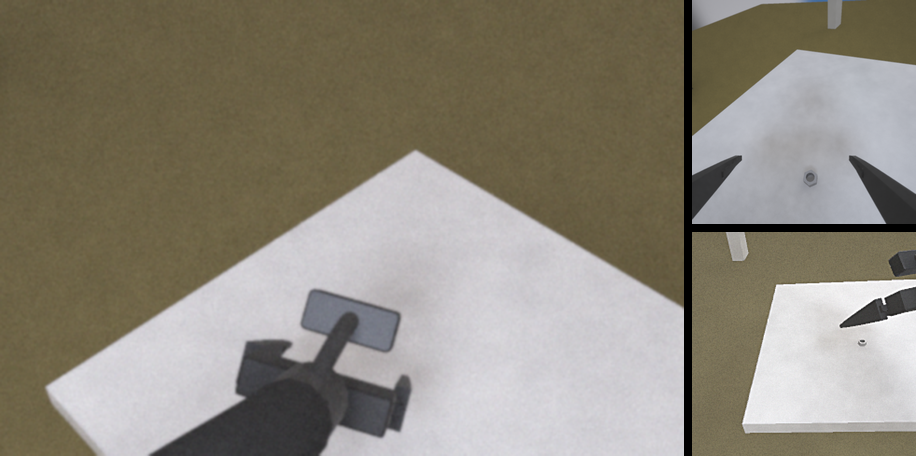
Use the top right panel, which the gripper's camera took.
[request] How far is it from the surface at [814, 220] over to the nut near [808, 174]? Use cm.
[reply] approx 4.6 cm
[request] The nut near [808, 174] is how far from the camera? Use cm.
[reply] That's 17.5 cm.
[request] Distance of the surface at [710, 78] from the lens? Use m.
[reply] Somewhere near 1.750 m.
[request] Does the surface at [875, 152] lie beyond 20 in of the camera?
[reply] No
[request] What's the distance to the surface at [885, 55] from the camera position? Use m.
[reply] Roughly 1.613 m from the viewpoint.
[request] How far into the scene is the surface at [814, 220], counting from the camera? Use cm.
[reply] Maybe 14.8 cm.
